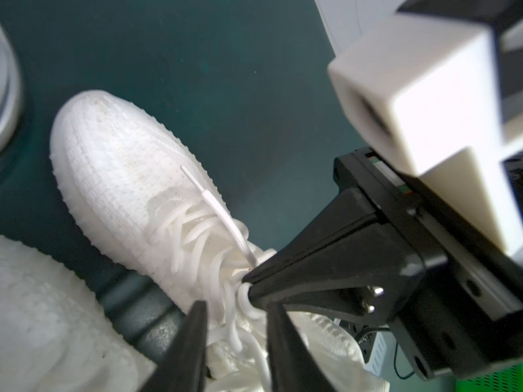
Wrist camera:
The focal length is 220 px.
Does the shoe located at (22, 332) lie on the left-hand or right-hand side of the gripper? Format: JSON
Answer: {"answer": "left"}
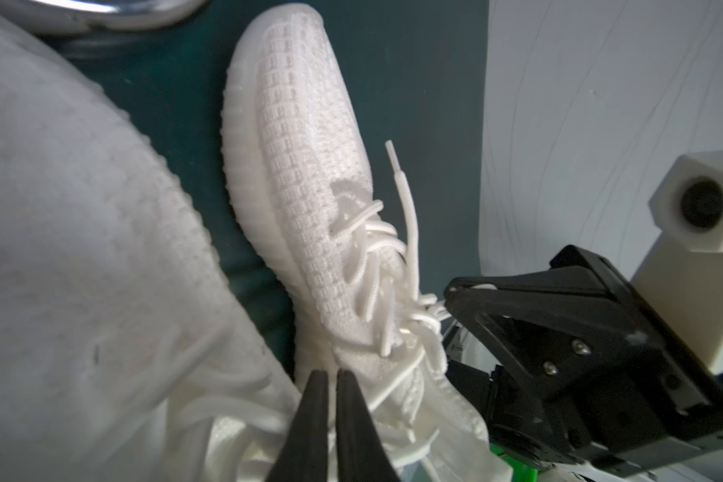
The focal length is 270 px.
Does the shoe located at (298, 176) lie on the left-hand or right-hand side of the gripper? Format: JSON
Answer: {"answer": "left"}
